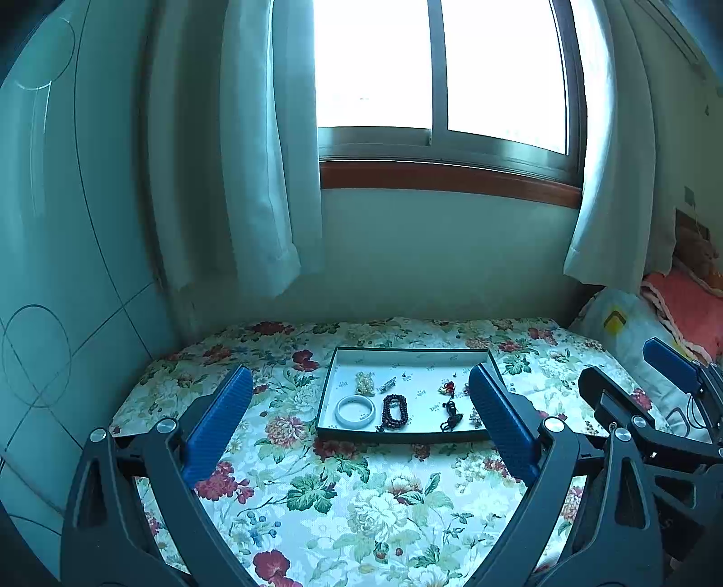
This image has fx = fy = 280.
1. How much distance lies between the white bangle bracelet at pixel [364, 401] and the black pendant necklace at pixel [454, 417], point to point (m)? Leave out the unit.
0.165
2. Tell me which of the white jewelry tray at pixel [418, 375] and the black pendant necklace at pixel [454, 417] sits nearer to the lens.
black pendant necklace
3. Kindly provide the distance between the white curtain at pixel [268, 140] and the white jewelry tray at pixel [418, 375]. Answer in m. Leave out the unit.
0.557
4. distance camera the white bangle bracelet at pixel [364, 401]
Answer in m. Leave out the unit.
0.479
